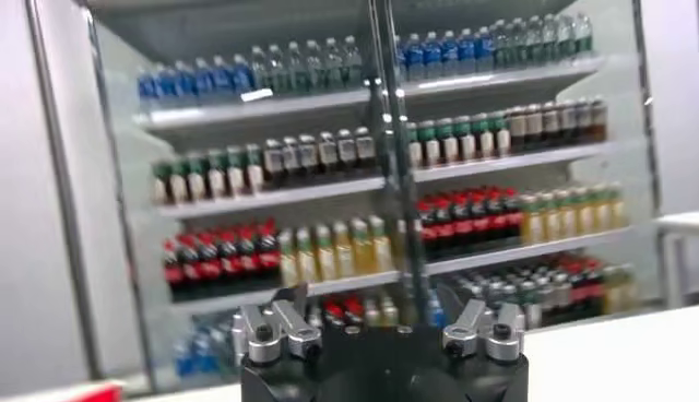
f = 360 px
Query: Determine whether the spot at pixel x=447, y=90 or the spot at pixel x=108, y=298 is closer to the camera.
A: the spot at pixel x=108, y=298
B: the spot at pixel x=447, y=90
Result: B
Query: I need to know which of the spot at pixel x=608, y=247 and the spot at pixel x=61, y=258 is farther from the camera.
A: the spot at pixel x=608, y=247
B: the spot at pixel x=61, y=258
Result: B
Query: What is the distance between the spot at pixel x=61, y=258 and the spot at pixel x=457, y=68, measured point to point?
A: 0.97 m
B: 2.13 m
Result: B
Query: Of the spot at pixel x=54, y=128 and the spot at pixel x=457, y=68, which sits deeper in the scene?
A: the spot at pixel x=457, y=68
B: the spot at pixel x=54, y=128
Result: B
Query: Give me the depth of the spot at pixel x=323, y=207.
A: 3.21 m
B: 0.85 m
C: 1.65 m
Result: C
